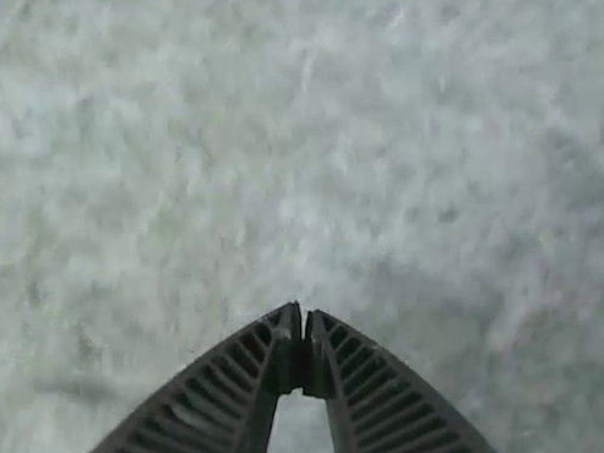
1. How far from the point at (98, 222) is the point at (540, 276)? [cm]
Around 13.3 cm, point to point.
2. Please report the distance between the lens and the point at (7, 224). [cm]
Roughly 18.3 cm.
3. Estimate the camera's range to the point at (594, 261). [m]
That's 0.148 m.
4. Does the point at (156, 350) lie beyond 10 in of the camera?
no
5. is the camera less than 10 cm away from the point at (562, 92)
no
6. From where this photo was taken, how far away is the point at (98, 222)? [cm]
I'd estimate 17.8 cm.
